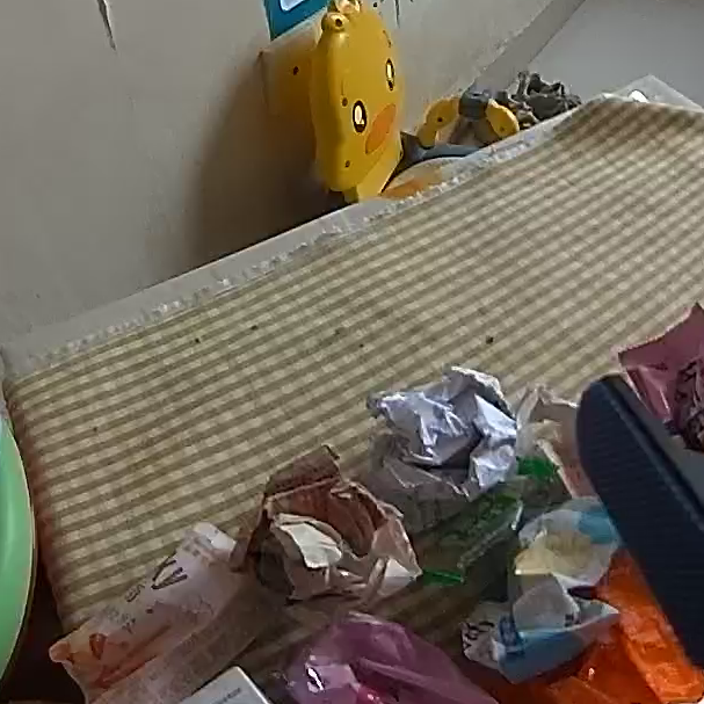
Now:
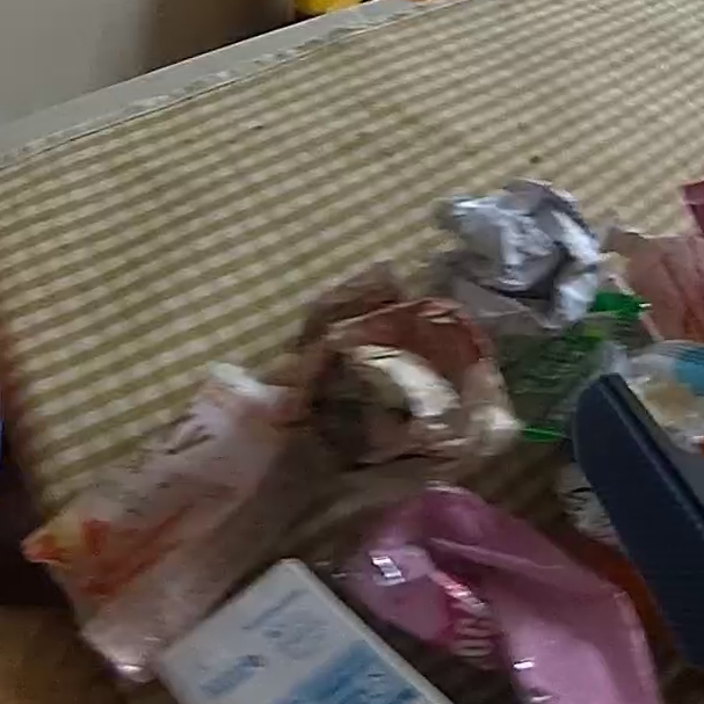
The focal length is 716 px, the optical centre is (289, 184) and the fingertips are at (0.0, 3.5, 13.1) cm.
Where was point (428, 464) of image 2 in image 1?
[343, 601]
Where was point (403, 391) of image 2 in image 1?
[299, 549]
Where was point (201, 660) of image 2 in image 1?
out of view
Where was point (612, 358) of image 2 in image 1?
[517, 516]
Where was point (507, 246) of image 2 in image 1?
[424, 430]
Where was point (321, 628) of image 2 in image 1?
out of view
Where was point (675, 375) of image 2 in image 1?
[579, 527]
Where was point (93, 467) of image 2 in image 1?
[107, 598]
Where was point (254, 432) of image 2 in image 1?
[219, 574]
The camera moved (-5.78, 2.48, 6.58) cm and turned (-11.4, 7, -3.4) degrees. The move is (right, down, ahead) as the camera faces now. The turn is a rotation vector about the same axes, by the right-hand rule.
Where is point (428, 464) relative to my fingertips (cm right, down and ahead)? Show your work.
Same point in image 1: (343, 601)
Lens distortion: large, but it mostly cancels out here
Corrected for the turn = (343, 601) rotated by (11.4, -7, 3.4) degrees = (236, 428)
Disparity in x = 236 − 428 = -192 px
Pixels from centre = 236 − 289 = -53 px
Depth = (focal length × move right − pixels from centre × move ahead) ÷ disparity = (716 × (-5.78) − (-53) × 6.58) ÷ (-192) = (-4138.48 − (-348.74)) ÷ (-192) = -3789.74 ÷ (-192) = 19.7 cm
Right of the camera ≈ 4.1 cm
Down from the camera ≈ 8.3 cm
From the fingertips = (right, down, depth) − fingertips = (4.1, 8.3, 19.7) − (0.0, 3.5, 13.1) = (4.1, 4.8, 6.6) cm
Between the fingers? no
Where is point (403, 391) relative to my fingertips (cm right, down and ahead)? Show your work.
Same point in image 1: (299, 549)
Lens distortion: large, but it mostly cancels out here
Corrected for the turn = (299, 549) rotated by (11.4, -7, 3.4) degrees = (197, 383)
Disparity in x = 197 − 403 = -206 px
Pixels from centre = 197 − 289 = -92 px
Depth = (focal length × move right − pixels from centre × move ahead) ÷ disparity = (716 × (-5.78) − (-92) × 6.58) ÷ (-206) = (-4138.48 − (-605.36)) ÷ (-206) = -3533.12 ÷ (-206) = 17.2 cm
Right of the camera ≈ 2.9 cm
Down from the camera ≈ 5.2 cm
From the fingertips = (right, down, depth) − fingertips = (2.9, 5.2, 17.2) − (0.0, 3.5, 13.1) = (2.9, 1.7, 4.1) cm
Between the fingers? no
